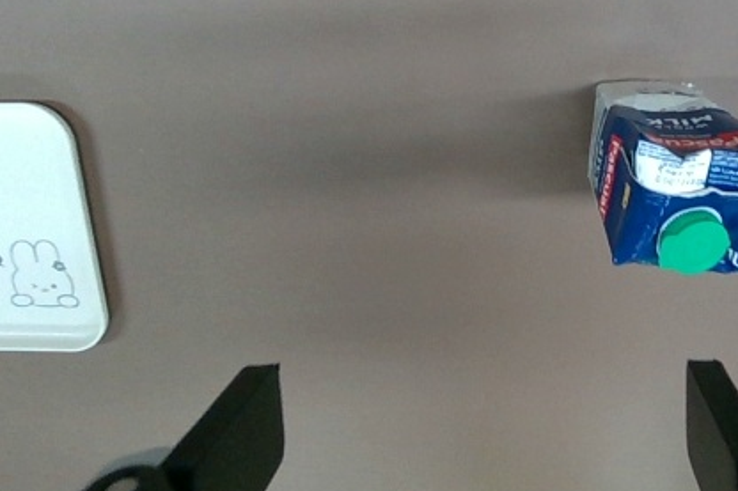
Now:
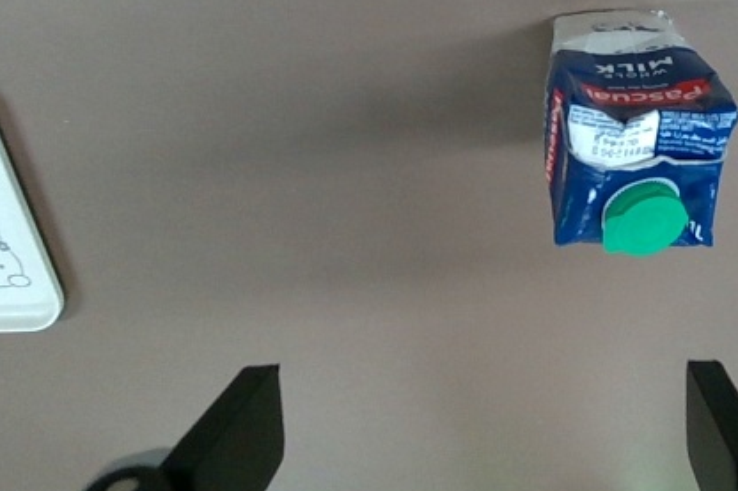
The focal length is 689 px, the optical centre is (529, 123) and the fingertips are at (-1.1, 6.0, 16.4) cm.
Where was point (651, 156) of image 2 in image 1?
[702, 187]
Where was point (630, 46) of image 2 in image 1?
[673, 106]
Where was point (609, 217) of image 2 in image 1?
[665, 236]
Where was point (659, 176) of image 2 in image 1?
[707, 205]
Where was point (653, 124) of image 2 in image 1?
[706, 160]
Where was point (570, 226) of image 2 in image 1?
[629, 245]
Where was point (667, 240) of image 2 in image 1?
[710, 262]
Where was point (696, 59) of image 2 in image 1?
[730, 118]
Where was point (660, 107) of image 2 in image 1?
[710, 148]
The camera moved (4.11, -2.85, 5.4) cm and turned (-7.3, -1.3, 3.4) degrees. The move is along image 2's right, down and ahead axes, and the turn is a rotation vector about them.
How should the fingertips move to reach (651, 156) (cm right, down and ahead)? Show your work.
In image 1: (702, 187)
Lens distortion: small
Corrected for the turn = (702, 187) rotated by (7.3, 1.3, -3.4) degrees = (719, 88)
Parallax in x = 719 - 651 = 68 px
Pixels from centre = 719 - 529 = 190 px
Depth = (focal length * move right - pixels from centre * move ahead) / parallax = (689 * 4.11 - 190 * 5.4) / 68 = (2831.79 - 1026) / 68 = 1805.79 / 68 = 26.6 cm
Right of the camera = (x - centre x) * depth / focal length = (651 - 529) * 26.6 / 689 = 4.7 cm
Down from the camera = (y - centre y) * depth / focal length = (156 - 123) * 26.6 / 689 = 1.3 cm
Offset = (right, down, depth) - fingertips = (4.7, 1.3, 26.6) - (-1.1, 6.0, 16.4) = (5.8, -4.7, 10.2) cm
Between the fingers? no
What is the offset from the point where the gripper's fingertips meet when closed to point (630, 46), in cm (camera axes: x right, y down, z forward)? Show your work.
In image 1: (673, 106)
Lens distortion: small
Corrected for the turn = (673, 106) rotated by (7.3, 1.3, -3.4) degrees = (687, 8)
Parallax in x = 687 - 630 = 57 px
Pixels from centre = 687 - 529 = 158 px
Depth = (focal length * move right - pixels from centre * move ahead) / parallax = (689 * 4.11 - 158 * 5.4) / 57 = (2831.79 - 853.2) / 57 = 1978.59 / 57 = 34.7 cm
Right of the camera = (x - centre x) * depth / focal length = (630 - 529) * 34.7 / 689 = 5.1 cm
Down from the camera = (y - centre y) * depth / focal length = (46 - 123) * 34.7 / 689 = -3.9 cm
Offset = (right, down, depth) - fingertips = (5.1, -3.9, 34.7) - (-1.1, 6.0, 16.4) = (6.2, -9.9, 18.3) cm
Between the fingers? no
